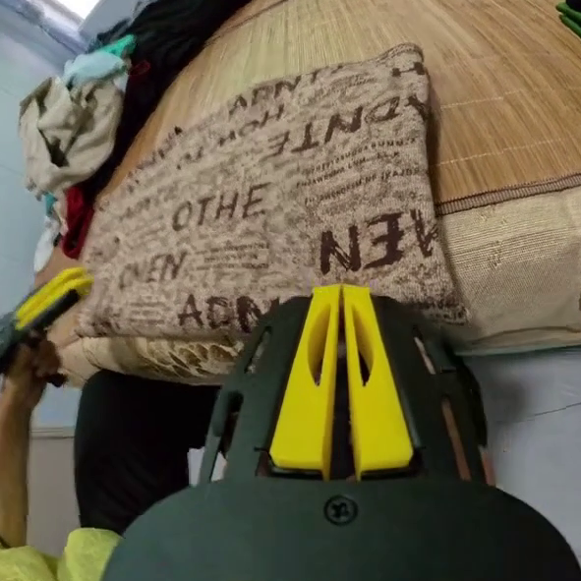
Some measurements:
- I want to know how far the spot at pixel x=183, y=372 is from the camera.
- 342 mm.
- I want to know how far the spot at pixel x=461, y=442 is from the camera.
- 53 mm.
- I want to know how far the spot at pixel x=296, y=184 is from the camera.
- 199 mm.
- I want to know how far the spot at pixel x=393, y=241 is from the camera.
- 142 mm.
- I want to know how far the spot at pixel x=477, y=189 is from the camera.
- 146 mm.
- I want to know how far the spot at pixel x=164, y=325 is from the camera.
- 242 mm.
